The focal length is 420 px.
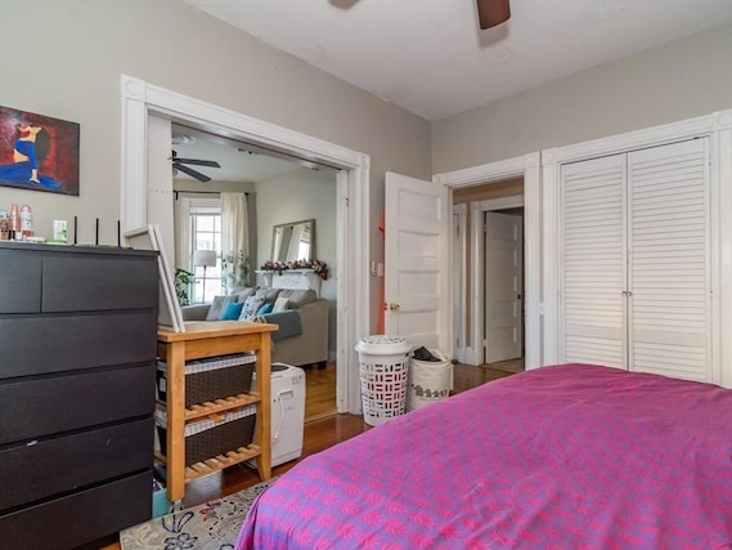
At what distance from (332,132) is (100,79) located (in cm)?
157

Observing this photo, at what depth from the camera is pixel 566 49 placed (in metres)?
2.82

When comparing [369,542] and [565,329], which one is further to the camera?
[565,329]

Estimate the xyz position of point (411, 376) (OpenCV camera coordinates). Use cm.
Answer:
(36, 81, 330)

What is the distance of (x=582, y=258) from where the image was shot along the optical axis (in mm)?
3159

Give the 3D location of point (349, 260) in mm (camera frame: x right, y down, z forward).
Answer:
(-136, -117, 3416)

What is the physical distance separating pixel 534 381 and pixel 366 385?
5.26 ft

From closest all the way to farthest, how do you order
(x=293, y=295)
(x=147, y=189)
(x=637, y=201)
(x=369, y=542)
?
(x=369, y=542) → (x=147, y=189) → (x=637, y=201) → (x=293, y=295)

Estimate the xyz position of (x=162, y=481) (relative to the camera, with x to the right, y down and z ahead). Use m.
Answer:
(-0.96, 0.98, 1.98)

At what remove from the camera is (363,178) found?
3.42m

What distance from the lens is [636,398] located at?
4.76ft

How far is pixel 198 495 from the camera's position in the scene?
6.94 feet

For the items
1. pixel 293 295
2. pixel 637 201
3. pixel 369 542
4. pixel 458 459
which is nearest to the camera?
pixel 369 542

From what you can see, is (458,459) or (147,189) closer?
(458,459)

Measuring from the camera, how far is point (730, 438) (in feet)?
3.58

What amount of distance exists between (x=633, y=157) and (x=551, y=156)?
0.56 metres

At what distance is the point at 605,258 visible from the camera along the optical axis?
9.99 feet

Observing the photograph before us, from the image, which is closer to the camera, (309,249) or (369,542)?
(369,542)

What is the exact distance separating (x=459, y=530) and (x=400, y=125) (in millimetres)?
3573

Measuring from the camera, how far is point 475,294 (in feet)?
17.9

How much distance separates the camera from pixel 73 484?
154 cm

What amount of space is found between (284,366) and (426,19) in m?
2.31

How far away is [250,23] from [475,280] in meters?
3.95
